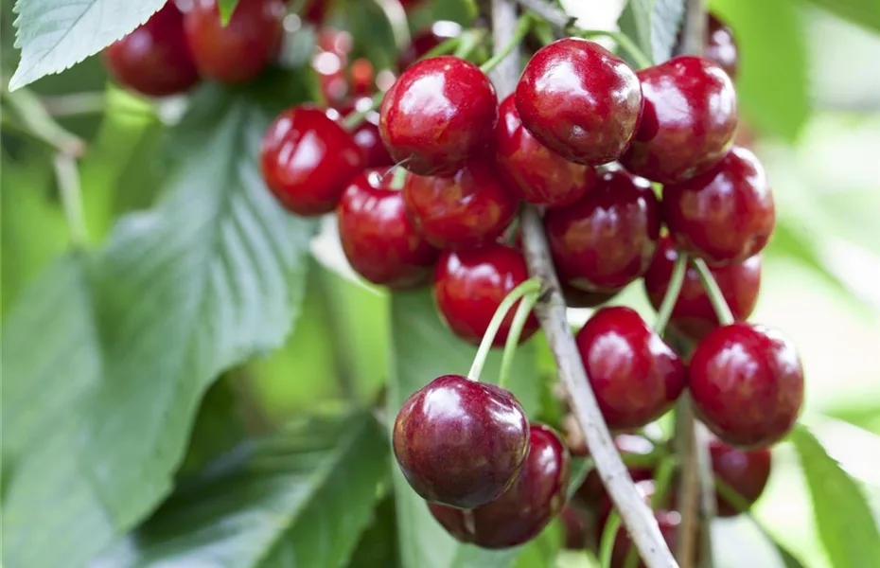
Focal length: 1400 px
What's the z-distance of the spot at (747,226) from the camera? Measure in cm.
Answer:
25.9 centimetres
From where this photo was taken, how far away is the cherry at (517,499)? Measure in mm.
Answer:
247 millimetres
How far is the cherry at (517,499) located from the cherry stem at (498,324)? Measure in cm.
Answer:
3.5 centimetres
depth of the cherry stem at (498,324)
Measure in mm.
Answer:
232 millimetres
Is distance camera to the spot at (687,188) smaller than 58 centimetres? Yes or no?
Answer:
yes
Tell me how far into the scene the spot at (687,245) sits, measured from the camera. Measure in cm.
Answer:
26.2 centimetres
